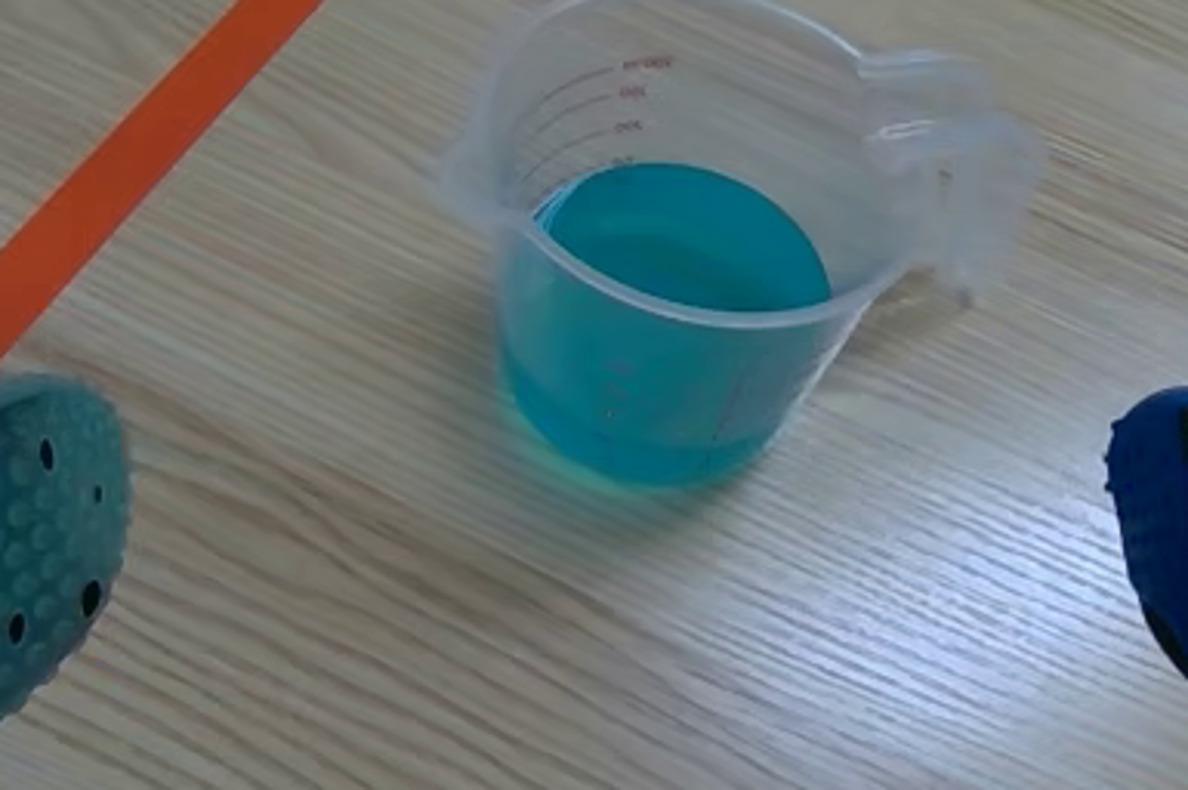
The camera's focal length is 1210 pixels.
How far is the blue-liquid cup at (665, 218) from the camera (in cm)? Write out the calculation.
Actual span ≈ 10.7 cm
Edges: (501, 344), (879, 56)
Span in pixels = √((879 − 501)² + (344 − 56)²) = 475 px
Depth = focal length × actual span / span in pixels = 1210 × 10.7 / 475 = 27.3 cm
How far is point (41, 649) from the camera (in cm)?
9.8
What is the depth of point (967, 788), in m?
0.281
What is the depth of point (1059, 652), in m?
0.299
